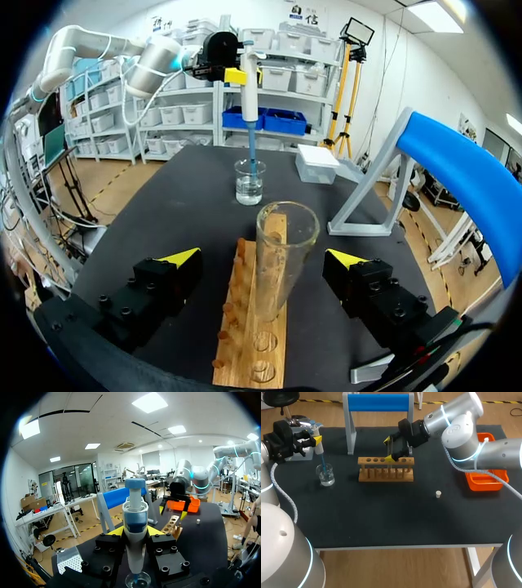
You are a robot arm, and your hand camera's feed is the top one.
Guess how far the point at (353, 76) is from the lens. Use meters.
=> The point at (353, 76) sits about 1.63 metres away.
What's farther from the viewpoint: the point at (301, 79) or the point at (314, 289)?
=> The point at (301, 79), by depth.
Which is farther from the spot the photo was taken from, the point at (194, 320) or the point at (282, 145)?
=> Farther: the point at (282, 145)
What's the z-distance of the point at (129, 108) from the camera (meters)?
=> The depth is 1.82 metres.
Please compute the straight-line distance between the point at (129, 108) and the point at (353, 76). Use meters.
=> 3.24 metres
